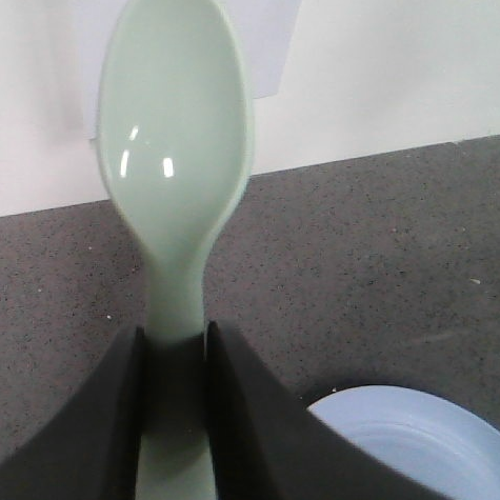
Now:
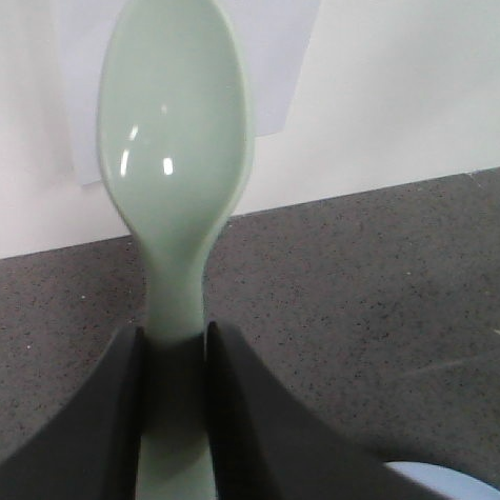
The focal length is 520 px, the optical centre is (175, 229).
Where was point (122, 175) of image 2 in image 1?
moved
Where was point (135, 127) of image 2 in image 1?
moved
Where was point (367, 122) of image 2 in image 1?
[357, 87]
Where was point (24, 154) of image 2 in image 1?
[38, 108]
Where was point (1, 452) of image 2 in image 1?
[15, 378]
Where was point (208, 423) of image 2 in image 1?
on the gripper
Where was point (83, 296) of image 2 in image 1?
[90, 247]
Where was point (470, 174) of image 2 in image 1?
[455, 142]
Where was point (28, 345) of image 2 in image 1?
[39, 289]
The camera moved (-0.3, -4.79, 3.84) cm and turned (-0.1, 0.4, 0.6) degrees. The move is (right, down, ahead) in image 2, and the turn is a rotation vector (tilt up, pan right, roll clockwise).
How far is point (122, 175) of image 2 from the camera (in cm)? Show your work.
Same point in image 1: it moved, so can't triangulate
Depth ≈ 11.4 cm
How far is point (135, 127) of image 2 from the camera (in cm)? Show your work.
Same point in image 1: it moved, so can't triangulate
Depth ≈ 11.3 cm
